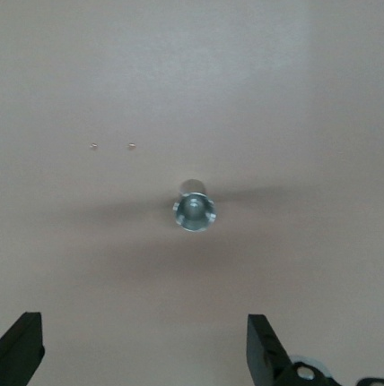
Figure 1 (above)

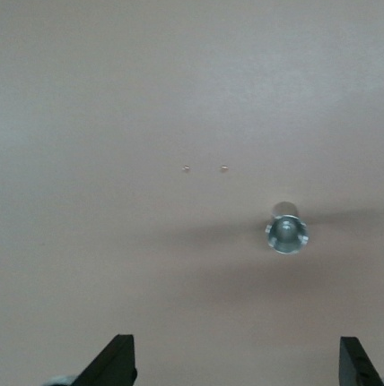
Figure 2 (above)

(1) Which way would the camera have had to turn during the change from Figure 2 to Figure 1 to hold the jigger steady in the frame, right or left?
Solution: left
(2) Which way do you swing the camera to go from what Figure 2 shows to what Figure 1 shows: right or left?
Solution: right
